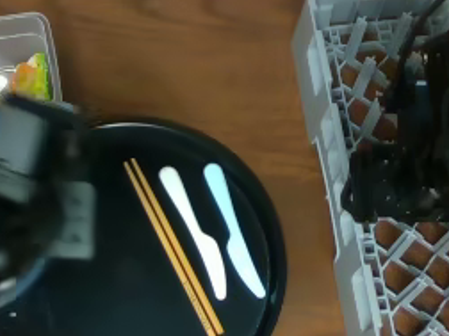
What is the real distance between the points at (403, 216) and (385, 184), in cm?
3.2
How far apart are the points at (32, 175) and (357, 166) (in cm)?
30.9
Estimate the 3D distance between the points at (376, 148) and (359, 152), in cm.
2.2
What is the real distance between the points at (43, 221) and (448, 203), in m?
0.329
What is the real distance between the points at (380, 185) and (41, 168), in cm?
30.5
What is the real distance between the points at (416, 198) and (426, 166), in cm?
3.9
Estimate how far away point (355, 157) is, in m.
0.727
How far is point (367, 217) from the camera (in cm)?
72.6
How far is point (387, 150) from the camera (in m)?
0.710
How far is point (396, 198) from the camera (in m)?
0.705
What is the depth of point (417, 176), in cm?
67.3
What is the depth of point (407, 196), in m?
0.698
